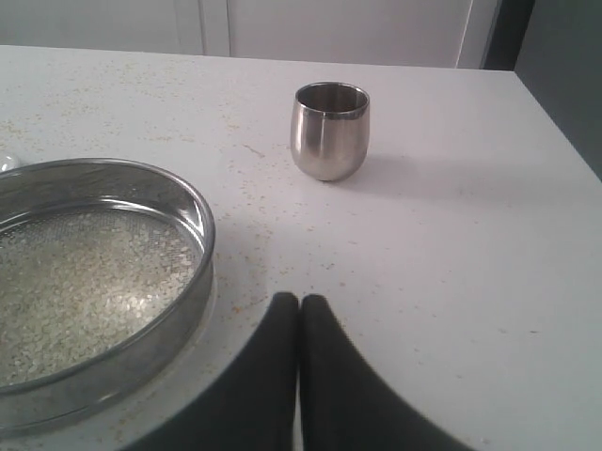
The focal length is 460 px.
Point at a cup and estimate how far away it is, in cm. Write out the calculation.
Pixel: (340, 133)
Edge pixels: (330, 82), (330, 180)
Span in the image = 180 − 82 = 98 px
True span ≈ 9.3 cm
Depth = focal length × true span / span in the image = 460 × 9.3 / 98 = 43.7 cm
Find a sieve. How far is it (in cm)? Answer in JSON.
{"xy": [107, 240], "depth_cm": 36.4}
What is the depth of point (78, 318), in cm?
30.2
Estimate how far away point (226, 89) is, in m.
0.607
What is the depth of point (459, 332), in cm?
31.1
